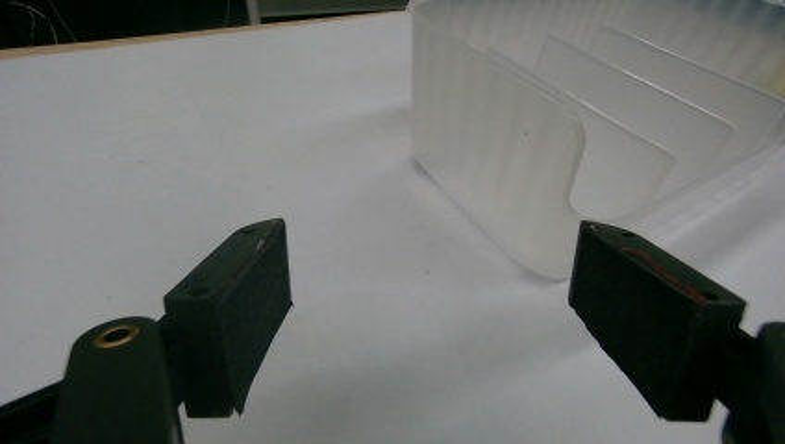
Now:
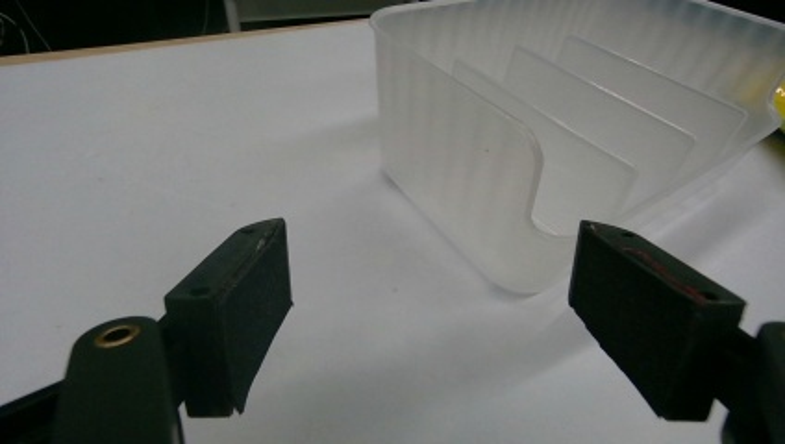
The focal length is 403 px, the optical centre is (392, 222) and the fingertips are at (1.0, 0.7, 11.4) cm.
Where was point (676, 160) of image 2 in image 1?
[714, 147]
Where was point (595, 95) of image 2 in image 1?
[629, 83]
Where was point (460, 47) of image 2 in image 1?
[493, 34]
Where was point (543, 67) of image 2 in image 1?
[575, 55]
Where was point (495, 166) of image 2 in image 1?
[534, 149]
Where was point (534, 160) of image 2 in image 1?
[576, 141]
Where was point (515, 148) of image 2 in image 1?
[557, 131]
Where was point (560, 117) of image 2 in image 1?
[593, 103]
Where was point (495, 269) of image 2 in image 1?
[527, 254]
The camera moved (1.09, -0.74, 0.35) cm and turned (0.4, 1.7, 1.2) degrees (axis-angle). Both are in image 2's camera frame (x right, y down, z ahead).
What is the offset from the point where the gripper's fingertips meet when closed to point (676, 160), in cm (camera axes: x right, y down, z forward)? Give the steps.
Same point in image 1: (714, 147)
Lens distortion: small
With the camera's turn undone = (714, 147) rotated by (-0.4, -1.7, -1.2) degrees = (693, 145)
Parallax in x = 693 - 676 = 17 px
Pixels from centre = 693 - 392 = 301 px
Depth = (focal length * move right - pixels from centre * move ahead) / parallax = (403 * 1.09 - 301 * 0.35) / 17 = (439.27 - 105.35) / 17 = 333.92 / 17 = 19.6 cm
Right of the camera: about 14.0 cm
Down from the camera: about -3.1 cm
From the fingertips = (right, down, depth) - fingertips = (14.0, -3.1, 19.6) - (1.0, 0.7, 11.4) = (13.0, -3.8, 8.2) cm
Would the fingertips close on that exact spot? no
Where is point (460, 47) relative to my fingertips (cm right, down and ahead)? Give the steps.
Same point in image 1: (493, 34)
Lens distortion: small, but the parallax is too slight for a reliable depth
Depth by eye: about 24.9 cm
Right of the camera = (x - centre x) * depth / focal length = (460 - 392) * 24.9 / 403 = 4.2 cm
Down from the camera = (y - centre y) * depth / focal length = (47 - 222) * 24.9 / 403 = -10.8 cm
From the fingertips = (right, down, depth) - fingertips = (4.2, -10.8, 24.9) - (1.0, 0.7, 11.4) = (3.2, -11.5, 13.5) cm
Would the fingertips close on that exact spot? no
